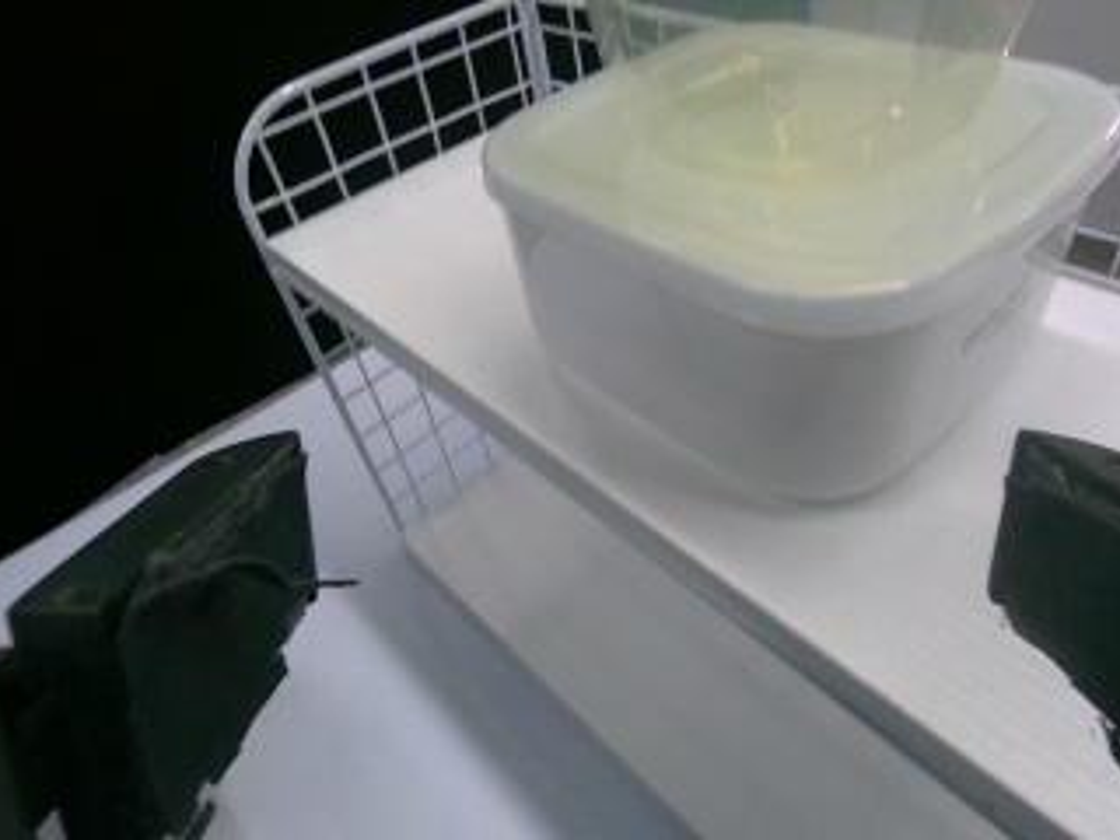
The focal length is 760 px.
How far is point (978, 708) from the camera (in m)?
0.14
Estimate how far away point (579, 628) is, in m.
0.37
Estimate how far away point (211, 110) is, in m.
0.86
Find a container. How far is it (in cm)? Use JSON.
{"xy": [796, 313], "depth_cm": 13.0}
